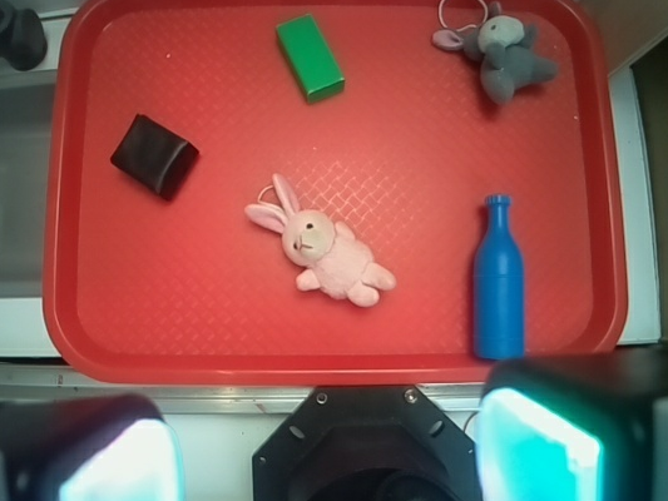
In the real world, how wide is the green block at (316,68)?
~3.0 centimeters

Quick one: depth of the green block at (316,68)?
~29.9 centimeters

